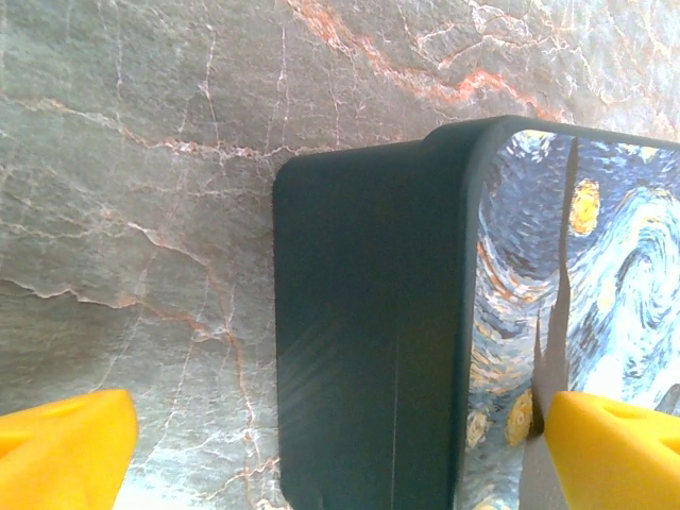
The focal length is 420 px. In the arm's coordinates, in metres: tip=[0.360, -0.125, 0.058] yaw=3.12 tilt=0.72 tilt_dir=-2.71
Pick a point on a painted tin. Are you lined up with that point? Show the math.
Painted tin: pixel (372, 319)
Where the gripper would land, going straight down: (247, 349)
Offset right in the image: about 0.007 m
Offset up in the image: about 0.021 m
Image right, in the arm's axes = (cos(yaw), sin(yaw)) = (cos(3.12), sin(3.12)) = (-1.000, 0.022)
Image up, in the arm's axes = (-sin(yaw), cos(yaw)) = (-0.022, -1.000)
Move = offset right * image right + offset up * image up = 0.007 * (-1.000, 0.022) + 0.021 * (-0.022, -1.000) = (-0.007, -0.021) m
Goal = tip + move = (0.360, -0.125) + (-0.007, -0.021) = (0.353, -0.146) m
Length of the move = sqrt((-0.007)^2 + (-0.021)^2) = 0.022 m
Lined up (within 0.02 m)? 0.022 >= 0.02, so no
